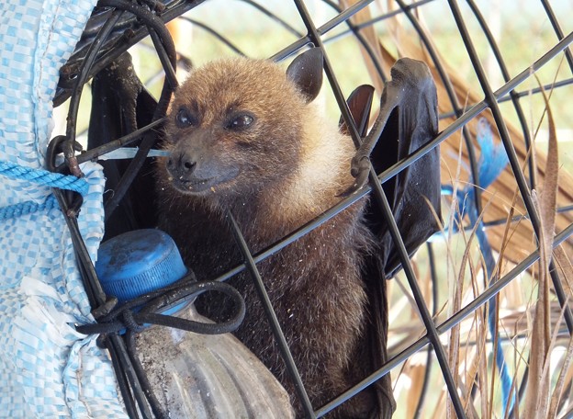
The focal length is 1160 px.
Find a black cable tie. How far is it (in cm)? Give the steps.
Location: (162, 302)
Opposite edges: (75, 328), (242, 300)
Size in pixels = sqrt((242 - 75)^2 + (328 - 300)^2) = 169 px
Physical size ≈ 6.0 cm
Distance from the camera = focal length * physical size / size in pixels = 1160 * 6.0 / 169 = 41.2 cm
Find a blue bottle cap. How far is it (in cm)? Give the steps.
Location: (139, 264)
Opposite edges: (95, 270), (181, 258)
Size in pixels = sqrt((181 - 95)^2 + (270 - 258)^2) = 87 px
Physical size ≈ 3.1 cm
Distance from the camera = focal length * physical size / size in pixels = 1160 * 3.1 / 87 = 41.3 cm
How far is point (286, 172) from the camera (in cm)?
53.5
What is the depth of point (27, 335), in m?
0.404
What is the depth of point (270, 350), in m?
0.533
